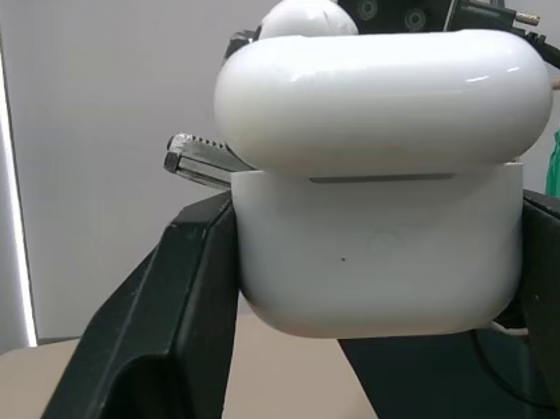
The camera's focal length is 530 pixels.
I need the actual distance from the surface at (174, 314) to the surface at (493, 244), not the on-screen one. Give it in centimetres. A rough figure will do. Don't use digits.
five centimetres
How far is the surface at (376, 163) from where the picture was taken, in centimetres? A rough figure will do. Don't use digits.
seven centimetres
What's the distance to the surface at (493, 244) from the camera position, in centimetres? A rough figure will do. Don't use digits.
eight centimetres
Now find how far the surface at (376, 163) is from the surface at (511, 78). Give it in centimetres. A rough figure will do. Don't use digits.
two centimetres
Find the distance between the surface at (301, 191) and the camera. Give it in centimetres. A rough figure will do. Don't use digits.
nine centimetres
